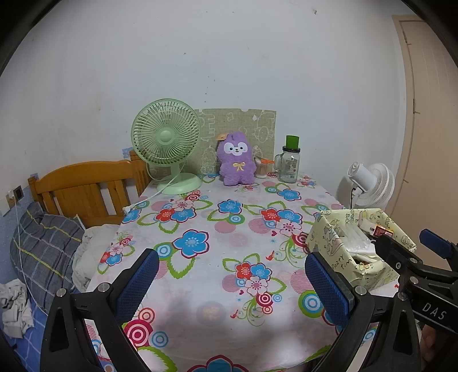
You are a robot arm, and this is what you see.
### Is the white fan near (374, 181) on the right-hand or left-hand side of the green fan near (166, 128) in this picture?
right

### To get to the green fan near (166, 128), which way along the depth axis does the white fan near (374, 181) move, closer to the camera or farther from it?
closer

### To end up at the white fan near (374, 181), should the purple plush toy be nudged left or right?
right

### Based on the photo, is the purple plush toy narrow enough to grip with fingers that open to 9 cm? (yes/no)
No.

